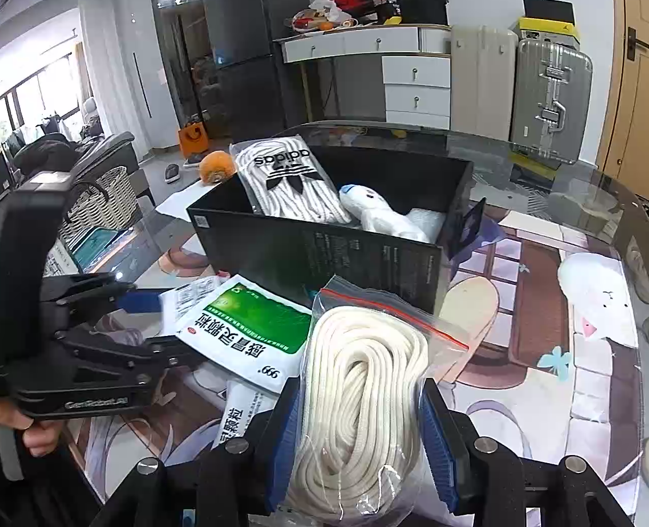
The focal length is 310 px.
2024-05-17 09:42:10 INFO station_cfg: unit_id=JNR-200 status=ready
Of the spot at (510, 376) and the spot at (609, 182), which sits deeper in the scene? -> the spot at (609, 182)
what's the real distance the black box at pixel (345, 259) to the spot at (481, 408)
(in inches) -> about 4.3 inches
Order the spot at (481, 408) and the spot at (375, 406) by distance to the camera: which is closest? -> the spot at (375, 406)
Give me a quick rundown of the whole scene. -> An indoor room with a glass-topped table covered in a cartoon-style print, holding an open container and several packaged items, including bundles of white cord in clear bags. Dark gripper hardware fills the foreground, with some fingers visible at the left edge. Behind the table are a white desk with drawers, suitcases and a wooden door.
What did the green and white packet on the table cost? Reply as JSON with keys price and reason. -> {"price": null, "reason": "can't tell the cost from the photo"}
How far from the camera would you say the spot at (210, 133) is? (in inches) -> about 96.9 inches
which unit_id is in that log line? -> JNR-200
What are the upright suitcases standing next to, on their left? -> the white desk with drawers
